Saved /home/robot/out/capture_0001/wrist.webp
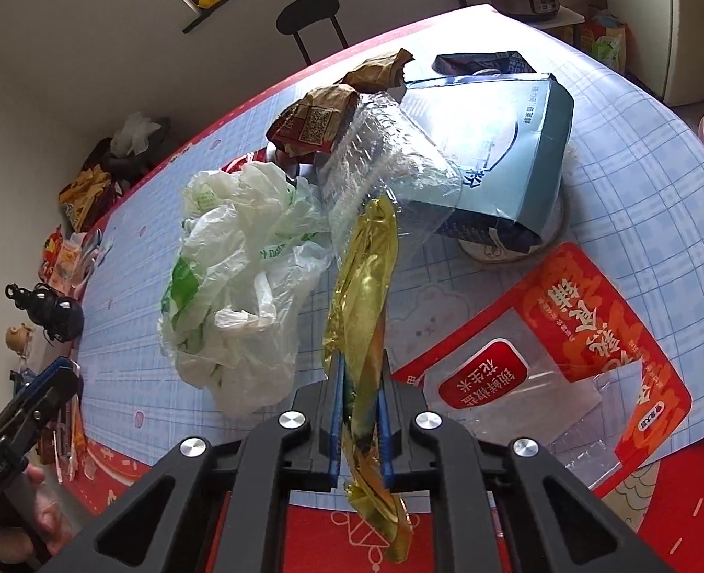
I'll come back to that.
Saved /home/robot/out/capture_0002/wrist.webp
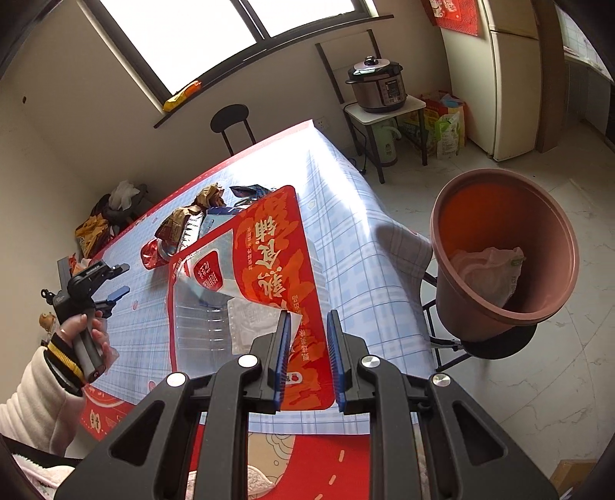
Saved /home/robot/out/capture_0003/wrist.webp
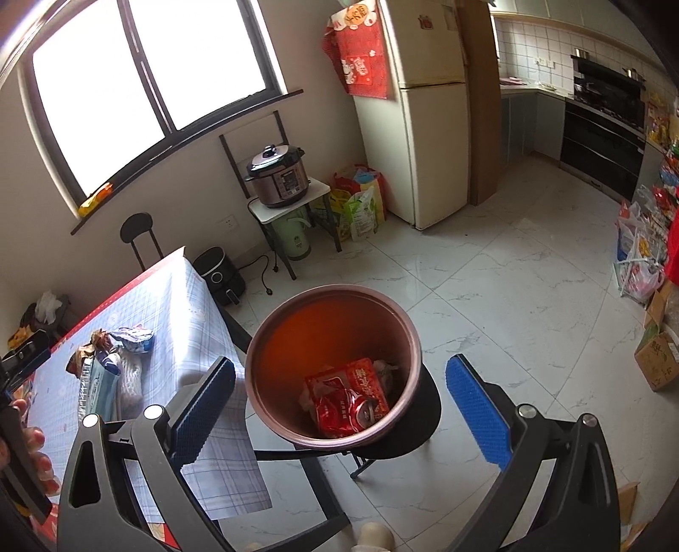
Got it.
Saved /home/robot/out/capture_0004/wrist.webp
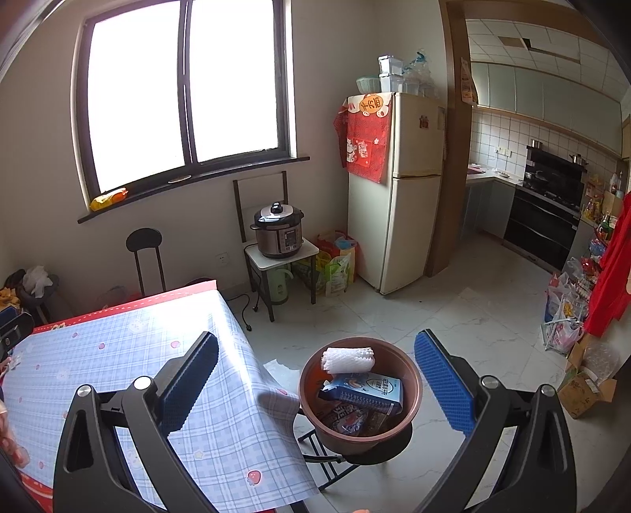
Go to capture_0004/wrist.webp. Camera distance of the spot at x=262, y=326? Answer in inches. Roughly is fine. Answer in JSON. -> {"result_in": 61}
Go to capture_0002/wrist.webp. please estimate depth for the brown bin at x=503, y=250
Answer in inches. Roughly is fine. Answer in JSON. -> {"result_in": 13}
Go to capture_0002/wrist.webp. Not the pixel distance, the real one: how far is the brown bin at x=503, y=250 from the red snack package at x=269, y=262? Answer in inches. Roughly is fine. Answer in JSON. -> {"result_in": 17}
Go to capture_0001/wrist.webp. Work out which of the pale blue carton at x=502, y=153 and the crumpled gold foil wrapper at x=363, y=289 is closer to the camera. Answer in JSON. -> {"result": "crumpled gold foil wrapper"}
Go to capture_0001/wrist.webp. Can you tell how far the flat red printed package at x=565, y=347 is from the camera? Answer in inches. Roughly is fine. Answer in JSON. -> {"result_in": 5}
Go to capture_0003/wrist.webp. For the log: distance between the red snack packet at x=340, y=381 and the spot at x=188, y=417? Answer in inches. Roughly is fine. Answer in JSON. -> {"result_in": 16}
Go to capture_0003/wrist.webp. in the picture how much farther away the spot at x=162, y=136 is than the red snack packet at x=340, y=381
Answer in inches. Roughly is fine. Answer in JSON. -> {"result_in": 25}
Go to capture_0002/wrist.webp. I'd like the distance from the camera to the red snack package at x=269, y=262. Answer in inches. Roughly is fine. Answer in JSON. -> {"result_in": 5}
